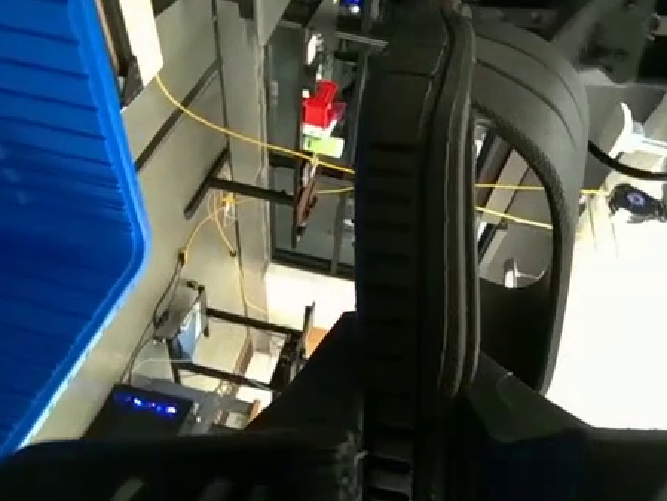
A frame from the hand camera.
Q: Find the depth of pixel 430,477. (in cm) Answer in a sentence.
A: Seen from the camera, pixel 430,477 lies at a depth of 7.9 centimetres.
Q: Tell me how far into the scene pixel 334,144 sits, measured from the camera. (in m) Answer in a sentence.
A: The depth of pixel 334,144 is 2.837 metres.
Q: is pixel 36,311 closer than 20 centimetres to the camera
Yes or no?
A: No
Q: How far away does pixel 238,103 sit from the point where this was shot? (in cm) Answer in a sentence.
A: Along the camera's viewing axis, pixel 238,103 is 383.1 centimetres out.
